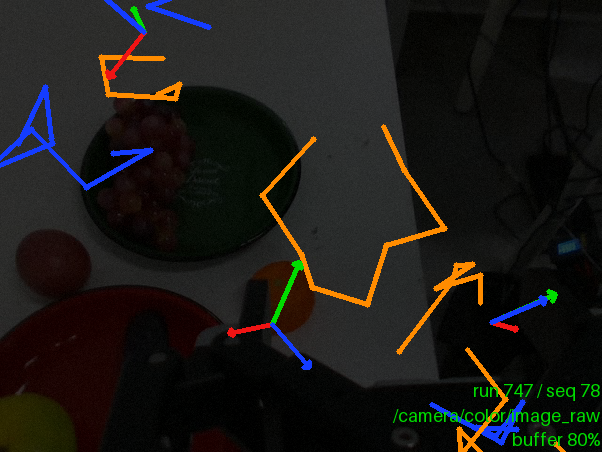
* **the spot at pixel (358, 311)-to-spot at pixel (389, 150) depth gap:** 11.3cm
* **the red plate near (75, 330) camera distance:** 50.8cm
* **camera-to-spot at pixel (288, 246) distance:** 57.5cm
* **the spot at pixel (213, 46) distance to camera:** 74.2cm
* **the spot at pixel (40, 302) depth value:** 52.4cm
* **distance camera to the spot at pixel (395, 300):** 54.7cm
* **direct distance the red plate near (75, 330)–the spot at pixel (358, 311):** 25.7cm
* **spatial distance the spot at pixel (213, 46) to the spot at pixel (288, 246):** 32.0cm
